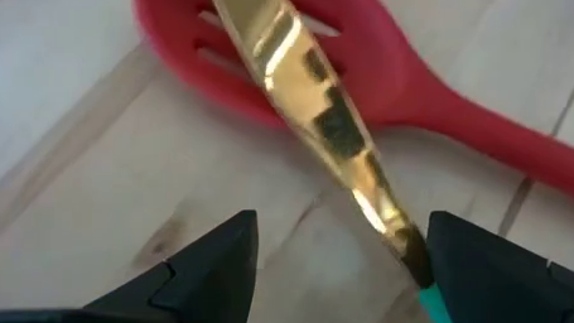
what is distance of pixel 297,73 to the camera
I need it in centimeters.
11.0 centimeters
Estimate how far from the lens the red slotted spoon seen at 469,126 is. I need it in centimeters.
11.8 centimeters
What depth would a depth sensor at the camera report for the gold knife seen at 304,76, in centimeters?
11.0 centimeters
Estimate depth: pixel 372,170. I need it in centimeters.
10.8 centimeters
I want to know how far pixel 392,311 is from the camera. I need it in centimeters.
11.5 centimeters
How far apart, point to point, are the red slotted spoon seen at 469,126 and the gold knife seen at 304,76, in centimeters?
5.2 centimeters
